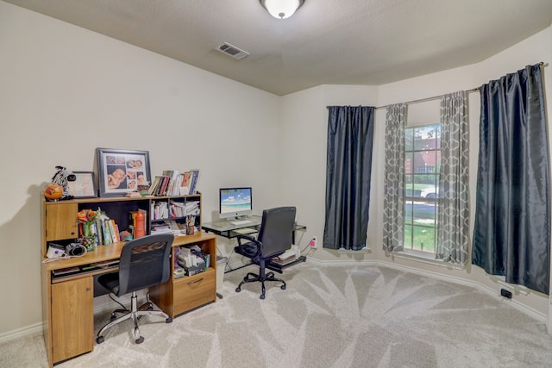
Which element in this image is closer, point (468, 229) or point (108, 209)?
point (108, 209)

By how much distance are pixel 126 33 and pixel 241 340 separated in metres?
2.95

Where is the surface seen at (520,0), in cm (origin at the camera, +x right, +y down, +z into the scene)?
(183, -137, 193)

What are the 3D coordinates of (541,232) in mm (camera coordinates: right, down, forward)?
(2422, 441, 2355)

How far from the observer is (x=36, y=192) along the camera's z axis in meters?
2.16

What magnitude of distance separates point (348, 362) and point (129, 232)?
2215 mm

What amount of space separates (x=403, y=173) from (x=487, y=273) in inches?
57.1

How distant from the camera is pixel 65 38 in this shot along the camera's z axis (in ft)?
7.48

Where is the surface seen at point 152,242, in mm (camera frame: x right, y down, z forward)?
(-992, 470, 2066)

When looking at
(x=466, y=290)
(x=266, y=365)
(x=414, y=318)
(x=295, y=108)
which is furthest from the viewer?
(x=295, y=108)

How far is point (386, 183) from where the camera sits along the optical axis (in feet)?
12.1

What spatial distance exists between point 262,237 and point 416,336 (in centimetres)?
160

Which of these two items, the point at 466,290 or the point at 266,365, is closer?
the point at 266,365

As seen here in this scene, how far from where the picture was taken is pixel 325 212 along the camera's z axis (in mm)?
3889

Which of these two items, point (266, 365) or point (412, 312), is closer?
point (266, 365)

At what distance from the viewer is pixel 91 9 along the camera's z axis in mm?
2088

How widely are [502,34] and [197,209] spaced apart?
349cm

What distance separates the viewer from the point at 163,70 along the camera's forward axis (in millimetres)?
2902

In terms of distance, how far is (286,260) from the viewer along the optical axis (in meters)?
3.14

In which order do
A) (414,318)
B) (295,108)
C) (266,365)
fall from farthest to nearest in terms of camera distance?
(295,108), (414,318), (266,365)

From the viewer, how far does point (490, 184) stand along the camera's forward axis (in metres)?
2.80

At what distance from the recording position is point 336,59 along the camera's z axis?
2949mm

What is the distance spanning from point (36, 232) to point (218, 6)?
239 cm
